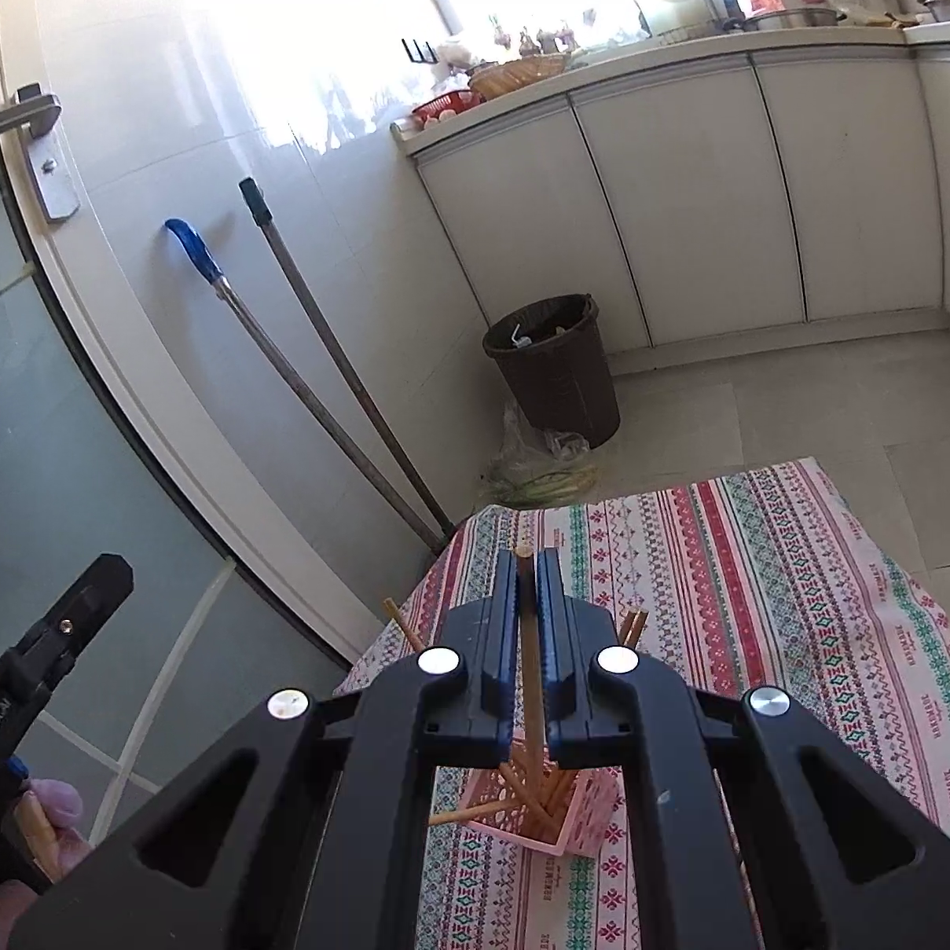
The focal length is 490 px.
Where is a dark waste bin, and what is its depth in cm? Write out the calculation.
Pixel: (560, 384)
Edges: (508, 385), (607, 365)
Size in pixels = sqrt((607 - 508)^2 + (385 - 365)^2) = 101 px
Actual size: about 21.7 cm
Distance = focal length * actual size / size in pixels = 490 * 21.7 / 101 = 105.3 cm
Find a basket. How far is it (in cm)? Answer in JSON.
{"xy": [499, 78], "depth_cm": 90.6}
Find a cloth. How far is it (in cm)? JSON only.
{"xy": [757, 579], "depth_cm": 40.5}
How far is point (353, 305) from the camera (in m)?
0.806
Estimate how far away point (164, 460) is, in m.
0.361
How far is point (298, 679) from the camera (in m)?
0.472
